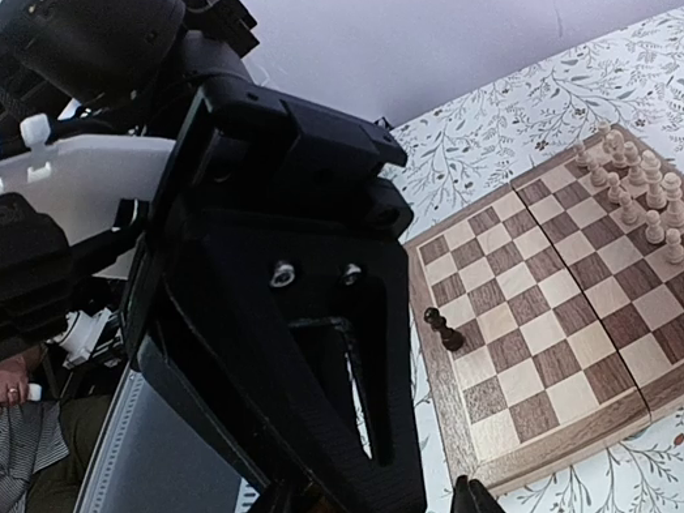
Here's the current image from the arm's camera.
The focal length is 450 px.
which nearer pixel (291,409) or pixel (663,313) = Pixel (291,409)
pixel (659,274) observed depth = 27.3 centimetres
farther of pixel (461,51) and pixel (351,179) = Pixel (461,51)
farther from camera (pixel (482,350) vs pixel (589,122)) = Pixel (589,122)
